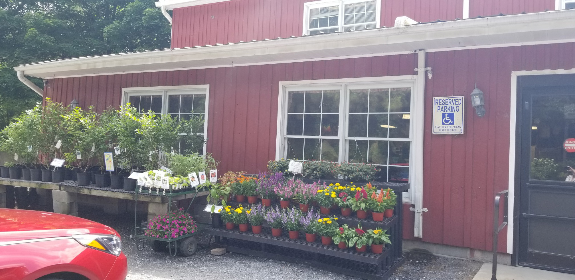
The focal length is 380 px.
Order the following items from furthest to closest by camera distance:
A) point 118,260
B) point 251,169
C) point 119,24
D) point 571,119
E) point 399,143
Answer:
point 119,24 > point 251,169 > point 399,143 > point 571,119 > point 118,260

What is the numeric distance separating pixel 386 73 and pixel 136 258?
4.01 meters

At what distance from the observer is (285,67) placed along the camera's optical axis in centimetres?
596

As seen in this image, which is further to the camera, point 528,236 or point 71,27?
point 71,27

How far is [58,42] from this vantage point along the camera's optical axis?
15070 mm

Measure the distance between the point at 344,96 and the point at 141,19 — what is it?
12985 millimetres

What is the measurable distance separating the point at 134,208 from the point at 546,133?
6.79m

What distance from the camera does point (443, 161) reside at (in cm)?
480

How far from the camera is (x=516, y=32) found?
397 cm

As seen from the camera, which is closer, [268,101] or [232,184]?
[232,184]

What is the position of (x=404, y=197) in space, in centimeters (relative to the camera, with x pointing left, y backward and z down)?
(-157, -509, 76)

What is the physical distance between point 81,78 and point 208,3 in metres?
3.14

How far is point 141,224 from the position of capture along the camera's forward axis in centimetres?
561

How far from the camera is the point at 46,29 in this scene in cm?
1453

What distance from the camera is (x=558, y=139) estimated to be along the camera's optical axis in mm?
4285

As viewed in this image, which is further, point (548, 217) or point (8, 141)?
point (8, 141)

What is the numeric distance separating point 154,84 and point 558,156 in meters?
6.34

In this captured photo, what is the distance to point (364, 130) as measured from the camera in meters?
5.40

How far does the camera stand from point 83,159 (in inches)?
242

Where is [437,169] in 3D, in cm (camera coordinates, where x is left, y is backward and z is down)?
(-191, -483, 37)

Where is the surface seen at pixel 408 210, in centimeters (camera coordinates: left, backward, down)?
(-158, -497, 92)

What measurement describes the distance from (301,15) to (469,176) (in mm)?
4340

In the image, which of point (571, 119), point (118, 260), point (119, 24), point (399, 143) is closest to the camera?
point (118, 260)
